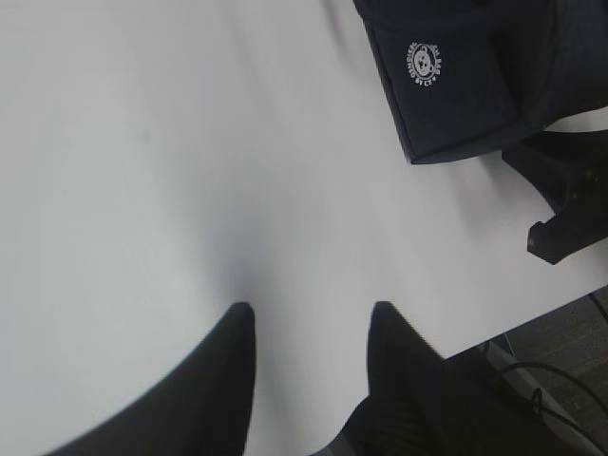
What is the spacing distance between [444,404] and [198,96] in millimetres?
361

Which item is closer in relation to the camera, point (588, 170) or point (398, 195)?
point (588, 170)

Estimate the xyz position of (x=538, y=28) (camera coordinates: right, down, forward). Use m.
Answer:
(0.110, -0.086, 0.222)

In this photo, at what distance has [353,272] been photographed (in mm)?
409

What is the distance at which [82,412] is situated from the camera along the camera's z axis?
38.1cm

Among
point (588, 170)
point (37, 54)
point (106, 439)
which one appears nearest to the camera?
point (106, 439)

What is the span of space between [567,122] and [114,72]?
1.316 ft

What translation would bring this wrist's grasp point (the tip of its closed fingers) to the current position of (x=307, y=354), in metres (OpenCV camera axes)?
(0.000, 0.091, 0.283)

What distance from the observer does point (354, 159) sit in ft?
1.34

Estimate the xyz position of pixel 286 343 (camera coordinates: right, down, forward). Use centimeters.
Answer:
(-1.5, 11.2, 40.2)

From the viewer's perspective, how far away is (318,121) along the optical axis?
40.6 cm

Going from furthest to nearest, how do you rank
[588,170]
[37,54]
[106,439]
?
[37,54]
[588,170]
[106,439]

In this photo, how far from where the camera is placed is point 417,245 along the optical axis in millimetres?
417

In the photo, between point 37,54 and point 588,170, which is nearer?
point 588,170

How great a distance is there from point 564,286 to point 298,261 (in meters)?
0.25

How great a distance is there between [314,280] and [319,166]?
99mm

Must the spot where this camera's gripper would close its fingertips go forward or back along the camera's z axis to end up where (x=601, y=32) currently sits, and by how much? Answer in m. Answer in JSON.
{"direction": "forward", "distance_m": 0.102}

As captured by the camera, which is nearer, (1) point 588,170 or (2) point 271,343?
(1) point 588,170

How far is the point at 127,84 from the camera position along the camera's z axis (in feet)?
1.27

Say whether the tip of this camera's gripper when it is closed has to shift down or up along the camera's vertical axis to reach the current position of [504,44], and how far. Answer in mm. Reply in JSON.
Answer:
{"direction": "up", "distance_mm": 121}

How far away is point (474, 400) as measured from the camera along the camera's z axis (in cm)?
7.6

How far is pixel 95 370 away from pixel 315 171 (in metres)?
0.24

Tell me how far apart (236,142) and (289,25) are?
111 millimetres

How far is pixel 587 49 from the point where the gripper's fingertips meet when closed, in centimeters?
20.1

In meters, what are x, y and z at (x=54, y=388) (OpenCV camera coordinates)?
(-0.200, 0.141, 0.378)

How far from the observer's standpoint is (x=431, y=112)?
331mm

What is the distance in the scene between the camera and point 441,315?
419mm
